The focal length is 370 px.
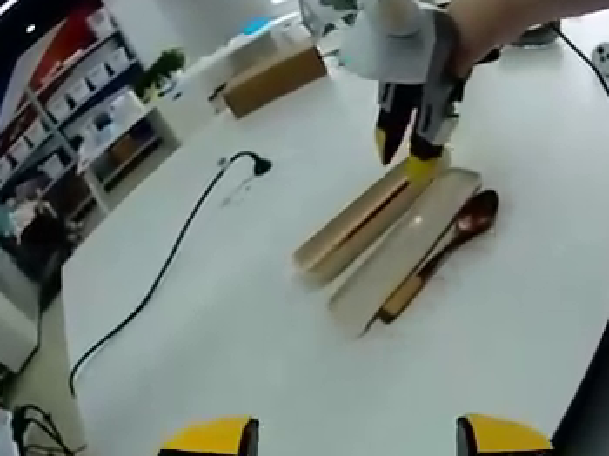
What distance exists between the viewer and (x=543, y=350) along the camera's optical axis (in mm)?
228

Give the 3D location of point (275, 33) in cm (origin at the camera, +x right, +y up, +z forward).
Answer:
(-33.3, 178.3, 308.0)

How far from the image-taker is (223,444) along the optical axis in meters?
0.09

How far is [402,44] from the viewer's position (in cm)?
24.0

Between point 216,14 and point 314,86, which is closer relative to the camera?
point 314,86

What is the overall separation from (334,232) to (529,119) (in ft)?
1.07

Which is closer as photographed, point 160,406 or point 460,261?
point 460,261

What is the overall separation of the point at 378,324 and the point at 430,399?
93 millimetres

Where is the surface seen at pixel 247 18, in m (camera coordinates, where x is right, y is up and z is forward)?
(-0.852, 2.724, 4.251)

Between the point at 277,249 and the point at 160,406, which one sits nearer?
the point at 160,406

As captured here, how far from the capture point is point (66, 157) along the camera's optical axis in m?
4.45

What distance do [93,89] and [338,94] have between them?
503.0cm

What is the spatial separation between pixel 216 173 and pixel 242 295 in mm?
432

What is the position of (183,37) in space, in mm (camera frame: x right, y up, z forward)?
(-1843, 2704, 4606)

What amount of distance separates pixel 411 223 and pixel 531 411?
244 mm

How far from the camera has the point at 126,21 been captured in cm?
422.0

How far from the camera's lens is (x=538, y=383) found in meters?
0.21

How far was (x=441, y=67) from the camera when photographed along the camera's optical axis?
0.898ft

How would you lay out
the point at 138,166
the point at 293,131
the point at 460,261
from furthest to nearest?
the point at 138,166, the point at 293,131, the point at 460,261

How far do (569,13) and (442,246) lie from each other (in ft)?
0.85

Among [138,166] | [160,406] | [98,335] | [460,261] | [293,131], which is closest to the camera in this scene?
[460,261]

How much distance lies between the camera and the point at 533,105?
458 mm

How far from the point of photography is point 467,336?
273 millimetres
